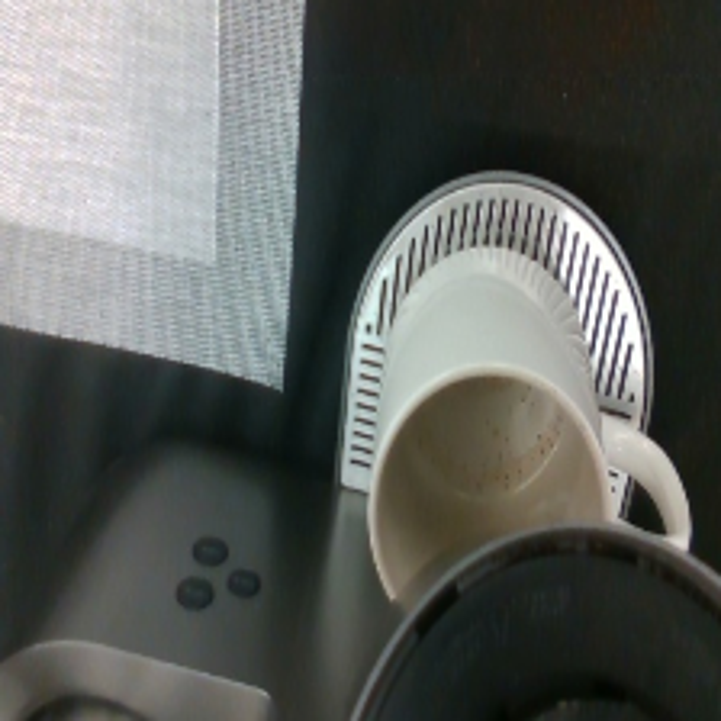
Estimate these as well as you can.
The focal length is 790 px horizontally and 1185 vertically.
### distance from camera to the surface at (374, 85)? Measure in millimeters.
About 381 millimetres

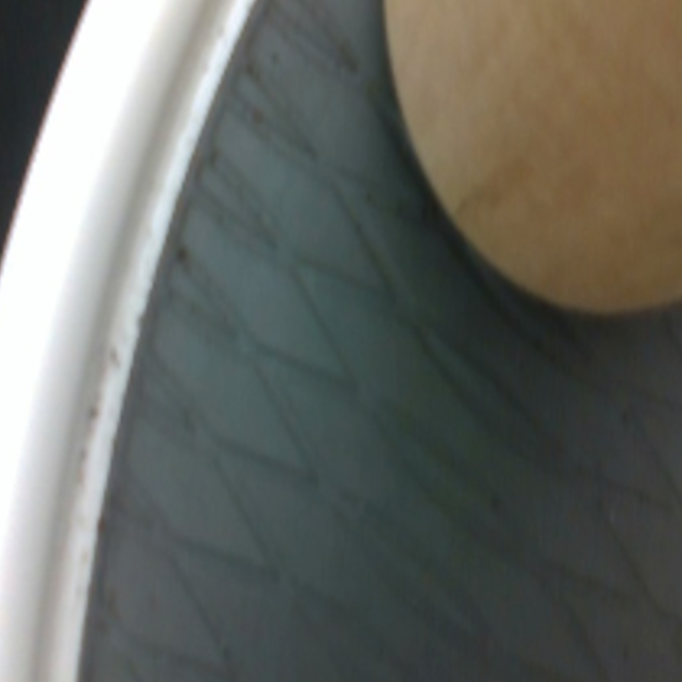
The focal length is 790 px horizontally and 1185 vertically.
### distance from camera to the surface at (543, 92)? Measure in millimeters.
About 68 millimetres

